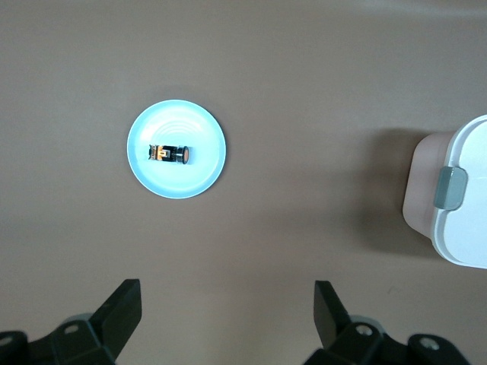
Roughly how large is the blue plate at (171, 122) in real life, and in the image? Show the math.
Real size ≈ 18.6 cm
Edges: (176, 99), (176, 198)
Apparent size = 198 - 99 = 99 px
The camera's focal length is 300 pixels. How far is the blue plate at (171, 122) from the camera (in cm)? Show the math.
Distance = focal length * real size / apparent size = 300 * 18.6 / 99 = 56.4 cm
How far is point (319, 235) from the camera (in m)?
0.605
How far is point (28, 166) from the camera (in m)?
0.570
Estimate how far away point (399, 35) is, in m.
0.558
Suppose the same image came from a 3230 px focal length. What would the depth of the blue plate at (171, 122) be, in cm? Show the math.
Distance = focal length * real size / apparent size = 3230 * 18.6 / 99 = 606.8 cm
